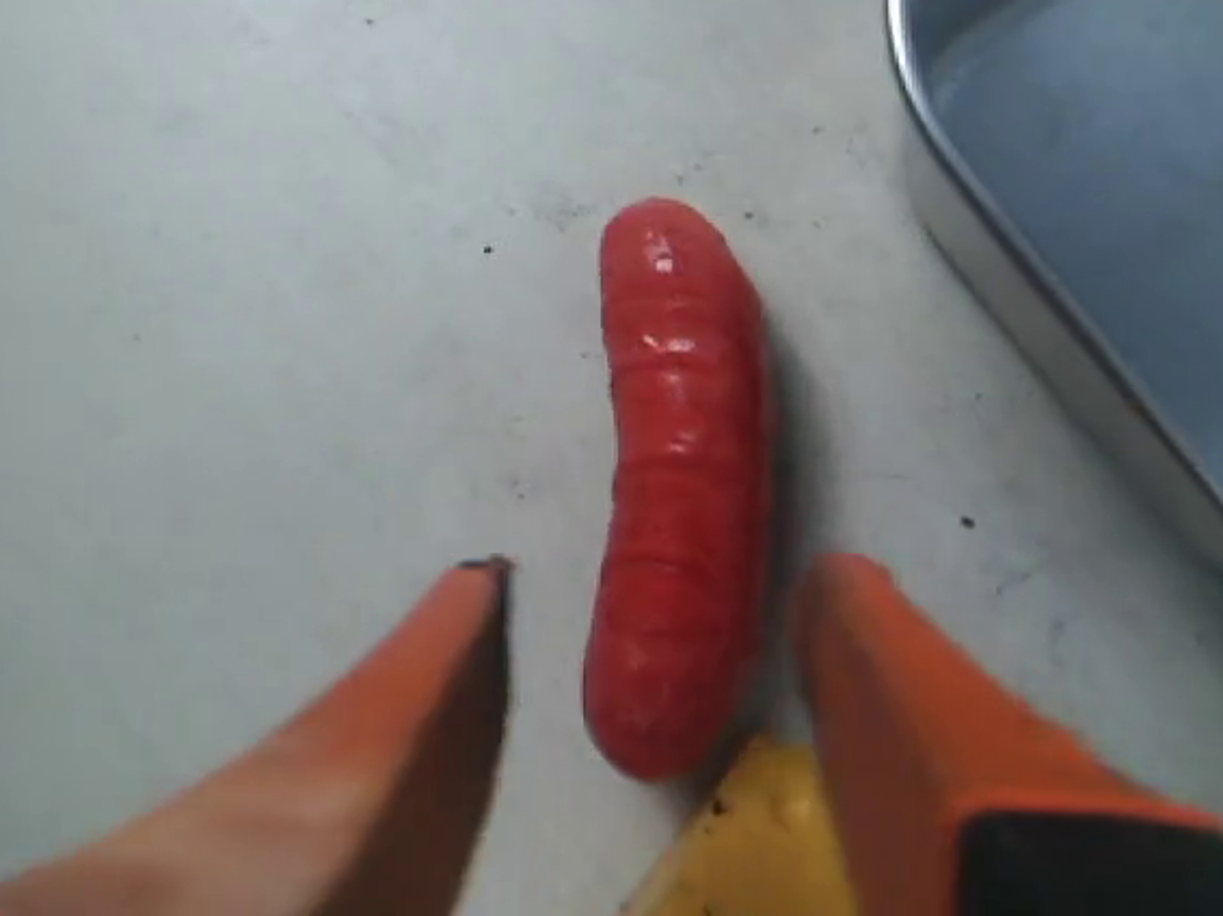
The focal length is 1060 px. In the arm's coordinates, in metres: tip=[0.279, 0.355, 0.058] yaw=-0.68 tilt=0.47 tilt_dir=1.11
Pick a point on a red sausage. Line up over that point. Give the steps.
Red sausage: pixel (679, 603)
Spot straight below the gripper: (690, 588)
Offset right in the picture ≈ -0.002 m
Offset up in the picture ≈ -0.003 m
Picture right, in the arm's axes = (cos(yaw), sin(yaw)) = (cos(-0.68), sin(-0.68)) = (0.778, -0.629)
Picture up, in the arm's axes = (-sin(yaw), cos(yaw)) = (0.629, 0.778)
Move = offset right × picture right + offset up × picture up = -0.002 × (0.778, -0.629) + (-0.003) × (0.629, 0.778) = (-0.003, -0.001) m
Goal = tip + move = (0.279, 0.355) + (-0.003, -0.001) = (0.276, 0.354) m
Length of the move = √((-0.003)² + (-0.001)²) = 0.003 m
Lined up before moving (within 0.02 m)? 0.003 < 0.02, so yes
